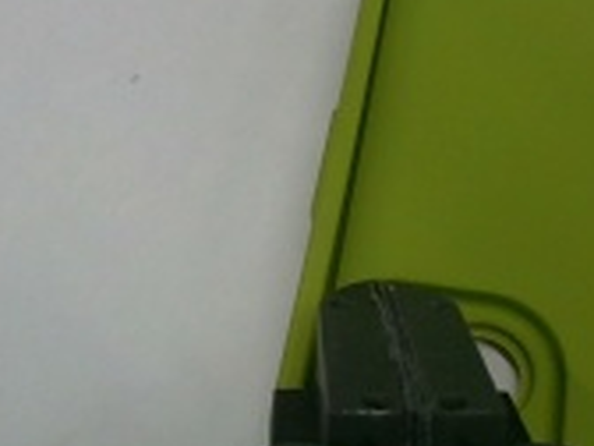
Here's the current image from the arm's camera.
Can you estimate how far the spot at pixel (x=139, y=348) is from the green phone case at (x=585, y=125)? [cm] approx. 8.5 centimetres
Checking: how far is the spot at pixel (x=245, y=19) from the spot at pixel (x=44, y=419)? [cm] approx. 8.2 centimetres
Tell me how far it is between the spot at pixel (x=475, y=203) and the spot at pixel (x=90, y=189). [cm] approx. 6.5 centimetres
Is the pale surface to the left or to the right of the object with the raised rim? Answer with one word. Left
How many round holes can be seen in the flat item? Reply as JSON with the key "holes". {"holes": 1}
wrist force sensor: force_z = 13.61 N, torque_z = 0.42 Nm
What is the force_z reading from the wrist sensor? 13.61 N
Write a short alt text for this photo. A close-up from a gripper camera shows dark gripper fingers over a flat object on a pale surface.
